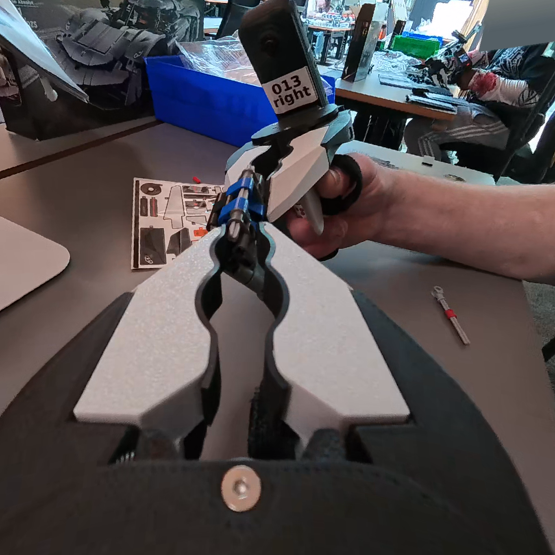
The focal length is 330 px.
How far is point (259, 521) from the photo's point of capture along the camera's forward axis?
48 mm

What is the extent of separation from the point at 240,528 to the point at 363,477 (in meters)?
0.02

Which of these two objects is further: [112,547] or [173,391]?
[173,391]

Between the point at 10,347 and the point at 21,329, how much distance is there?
0.01 meters

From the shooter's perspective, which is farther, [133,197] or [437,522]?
[133,197]

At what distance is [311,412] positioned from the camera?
0.225 ft

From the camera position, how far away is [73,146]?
17.82 inches

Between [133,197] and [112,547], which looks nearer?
[112,547]

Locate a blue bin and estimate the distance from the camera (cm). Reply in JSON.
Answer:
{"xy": [208, 99], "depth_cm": 51.4}

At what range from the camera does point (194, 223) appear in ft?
1.13

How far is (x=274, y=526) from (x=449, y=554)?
23mm

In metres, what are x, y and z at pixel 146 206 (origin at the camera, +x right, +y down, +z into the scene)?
(-0.149, -0.080, 0.347)

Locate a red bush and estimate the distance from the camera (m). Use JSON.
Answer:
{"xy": [451, 314], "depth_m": 0.307}

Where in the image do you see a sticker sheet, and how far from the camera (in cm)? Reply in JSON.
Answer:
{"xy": [170, 221], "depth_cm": 34.1}

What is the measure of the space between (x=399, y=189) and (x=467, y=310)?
0.420ft

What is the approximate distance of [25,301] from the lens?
23.7 centimetres

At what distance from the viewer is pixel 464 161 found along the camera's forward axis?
1.95 m

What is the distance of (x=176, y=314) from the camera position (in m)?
0.08

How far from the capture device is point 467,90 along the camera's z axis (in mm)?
1847

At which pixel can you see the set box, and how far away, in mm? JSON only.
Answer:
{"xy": [90, 10], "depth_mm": 429}

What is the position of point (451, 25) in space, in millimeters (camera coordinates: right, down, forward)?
(2412, -3596, 4753)
